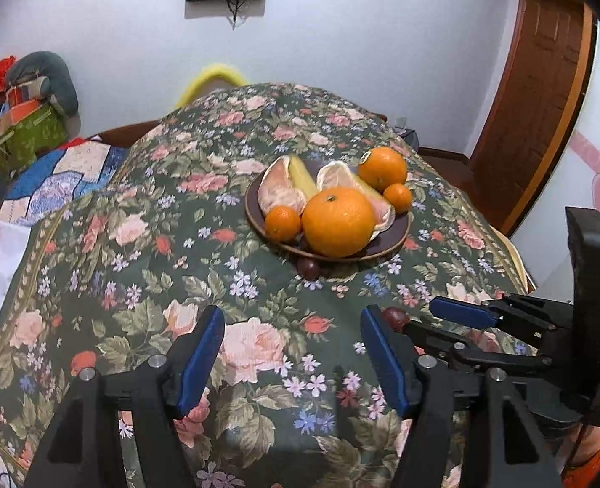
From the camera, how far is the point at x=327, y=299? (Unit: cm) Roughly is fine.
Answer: Around 22 cm.
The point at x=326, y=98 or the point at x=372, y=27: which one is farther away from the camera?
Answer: The point at x=372, y=27 is the more distant one.
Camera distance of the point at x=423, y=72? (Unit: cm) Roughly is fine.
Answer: Close to 136 cm.
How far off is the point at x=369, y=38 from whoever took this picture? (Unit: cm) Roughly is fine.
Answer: It's roughly 115 cm from the lens.
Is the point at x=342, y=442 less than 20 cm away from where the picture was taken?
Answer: Yes.
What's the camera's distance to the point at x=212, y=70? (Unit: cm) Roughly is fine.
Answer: 112 cm, roughly.
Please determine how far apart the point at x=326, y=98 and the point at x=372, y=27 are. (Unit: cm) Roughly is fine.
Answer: I'd say 106 cm.
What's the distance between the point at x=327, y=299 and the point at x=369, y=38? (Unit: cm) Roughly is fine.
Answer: Just about 162 cm.
